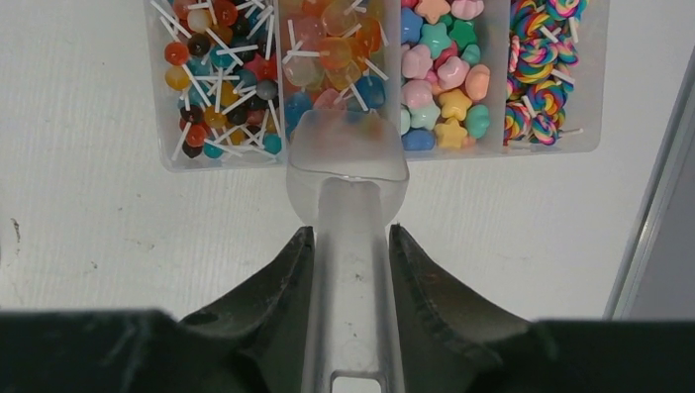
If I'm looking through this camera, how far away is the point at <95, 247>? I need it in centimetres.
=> 31.8 centimetres
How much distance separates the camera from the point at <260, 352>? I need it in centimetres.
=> 5.9 centimetres
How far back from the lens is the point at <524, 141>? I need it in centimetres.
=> 30.9 centimetres
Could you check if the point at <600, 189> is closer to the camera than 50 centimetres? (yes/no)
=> yes
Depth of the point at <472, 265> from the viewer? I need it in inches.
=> 14.2 inches
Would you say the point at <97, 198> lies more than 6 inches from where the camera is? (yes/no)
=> yes
